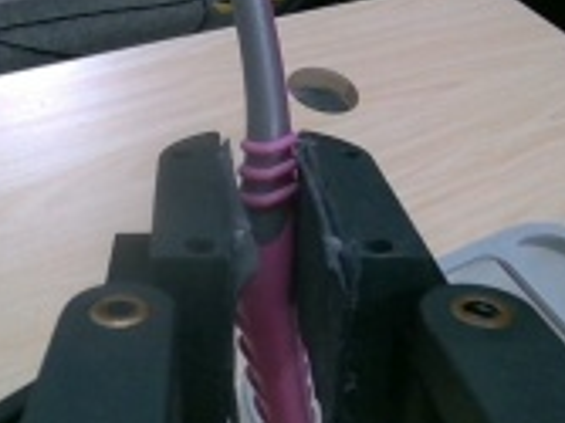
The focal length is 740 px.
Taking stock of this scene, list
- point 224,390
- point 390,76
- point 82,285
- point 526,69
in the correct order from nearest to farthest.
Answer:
point 224,390 → point 82,285 → point 390,76 → point 526,69

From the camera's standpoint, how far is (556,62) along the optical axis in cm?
59.1

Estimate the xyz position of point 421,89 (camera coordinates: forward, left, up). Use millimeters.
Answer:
(528, -96, 86)

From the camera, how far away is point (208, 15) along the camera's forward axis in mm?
1759

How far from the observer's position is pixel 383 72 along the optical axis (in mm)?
531

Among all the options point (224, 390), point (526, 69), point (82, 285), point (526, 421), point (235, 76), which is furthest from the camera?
point (526, 69)

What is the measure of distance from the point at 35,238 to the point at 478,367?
32.6cm

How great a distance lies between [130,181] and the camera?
40.2 centimetres

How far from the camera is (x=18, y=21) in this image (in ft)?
5.141

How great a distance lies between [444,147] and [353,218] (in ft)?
1.364

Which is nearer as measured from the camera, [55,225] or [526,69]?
[55,225]

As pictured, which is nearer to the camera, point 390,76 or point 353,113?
point 353,113

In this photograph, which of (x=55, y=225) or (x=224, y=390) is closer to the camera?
(x=224, y=390)

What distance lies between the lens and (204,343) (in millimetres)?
80

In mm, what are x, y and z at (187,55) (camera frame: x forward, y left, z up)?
(493, 65, 107)

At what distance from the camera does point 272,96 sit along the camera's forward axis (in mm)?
93

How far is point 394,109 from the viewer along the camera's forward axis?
504mm

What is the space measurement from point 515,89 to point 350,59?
0.123m

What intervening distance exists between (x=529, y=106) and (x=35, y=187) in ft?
1.149

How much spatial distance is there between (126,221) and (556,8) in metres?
1.101

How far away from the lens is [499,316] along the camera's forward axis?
0.076m

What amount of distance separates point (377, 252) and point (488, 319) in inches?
0.53

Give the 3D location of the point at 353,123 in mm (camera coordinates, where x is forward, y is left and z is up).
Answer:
(486, -45, 58)
